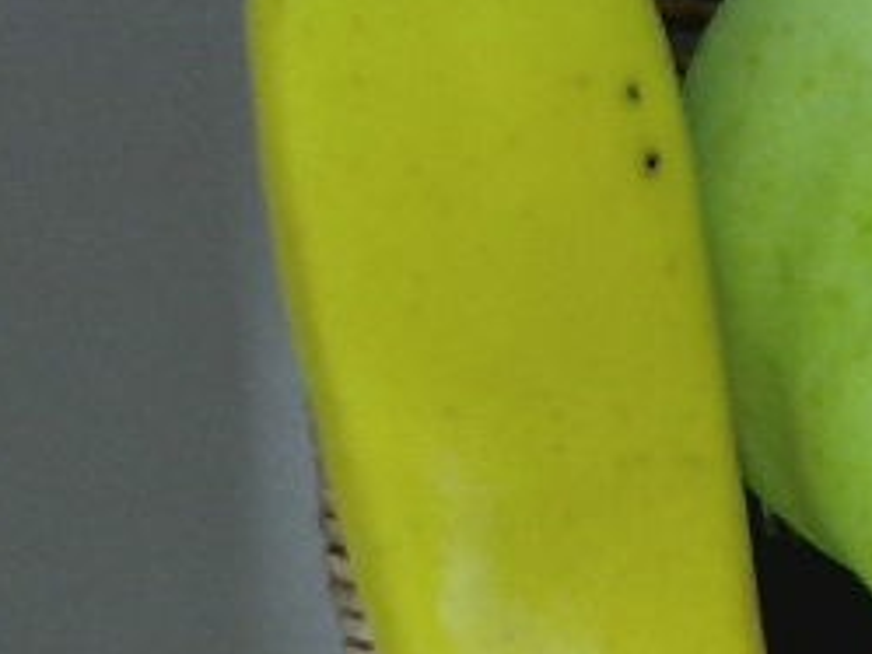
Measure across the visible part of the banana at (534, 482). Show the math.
Actual size: about 3.5 cm
Opposite edges: (335, 523), (733, 443)
Size in pixels = sqrt((733 - 335)^2 + (523 - 443)^2) = 406 px
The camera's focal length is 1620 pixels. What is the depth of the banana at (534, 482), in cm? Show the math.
Distance from the camera = focal length * actual size / size in pixels = 1620 * 3.5 / 406 = 14.0 cm
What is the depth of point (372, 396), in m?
0.131
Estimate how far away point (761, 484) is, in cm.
15.3
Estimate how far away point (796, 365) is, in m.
0.138
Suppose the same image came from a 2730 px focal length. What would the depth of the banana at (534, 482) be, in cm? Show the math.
Distance from the camera = focal length * actual size / size in pixels = 2730 * 3.5 / 406 = 23.5 cm
